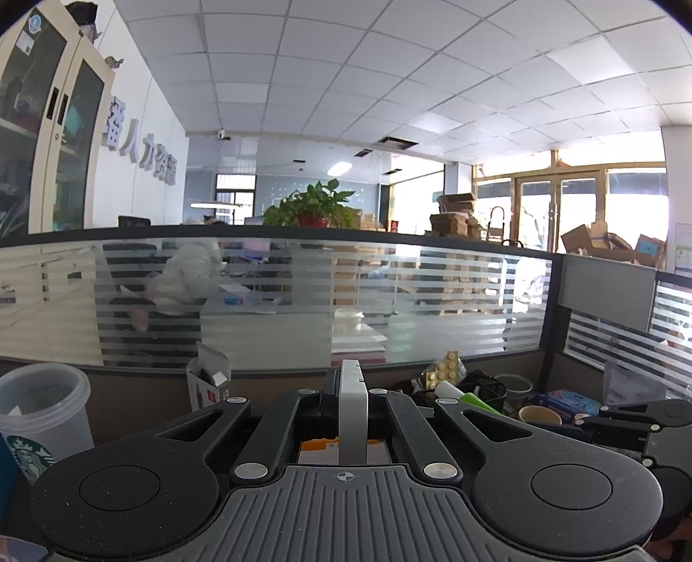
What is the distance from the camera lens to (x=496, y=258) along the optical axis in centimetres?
55.0

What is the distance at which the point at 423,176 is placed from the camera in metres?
5.300

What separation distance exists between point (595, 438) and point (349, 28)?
2562 millimetres

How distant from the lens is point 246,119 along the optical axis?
366.0 centimetres

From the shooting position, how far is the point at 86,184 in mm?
910

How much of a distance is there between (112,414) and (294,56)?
2.831 meters

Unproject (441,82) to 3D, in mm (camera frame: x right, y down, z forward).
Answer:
(882, -2021, 2442)

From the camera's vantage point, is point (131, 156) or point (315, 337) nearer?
point (315, 337)

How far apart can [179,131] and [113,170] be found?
6.963 feet

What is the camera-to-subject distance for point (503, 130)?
10.935 ft

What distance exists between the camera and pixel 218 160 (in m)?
4.341

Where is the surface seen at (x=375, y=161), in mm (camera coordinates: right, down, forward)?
(480, -2317, 5113)

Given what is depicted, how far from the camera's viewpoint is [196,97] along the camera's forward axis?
108.82 inches

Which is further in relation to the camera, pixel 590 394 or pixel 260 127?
pixel 260 127

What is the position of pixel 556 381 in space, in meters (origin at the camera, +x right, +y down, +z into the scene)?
(0.481, 0.193, 0.612)

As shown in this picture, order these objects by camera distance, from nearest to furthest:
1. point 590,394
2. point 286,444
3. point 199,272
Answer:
point 286,444, point 199,272, point 590,394

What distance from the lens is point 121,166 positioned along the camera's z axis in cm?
191.8

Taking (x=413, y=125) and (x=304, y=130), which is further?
(x=304, y=130)

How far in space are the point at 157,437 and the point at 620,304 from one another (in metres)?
0.689

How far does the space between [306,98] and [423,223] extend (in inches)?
117.39

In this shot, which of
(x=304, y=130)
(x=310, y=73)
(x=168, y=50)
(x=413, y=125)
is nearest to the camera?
(x=168, y=50)

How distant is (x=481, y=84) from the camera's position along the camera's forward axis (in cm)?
231.8

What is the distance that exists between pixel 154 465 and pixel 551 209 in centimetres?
480.9
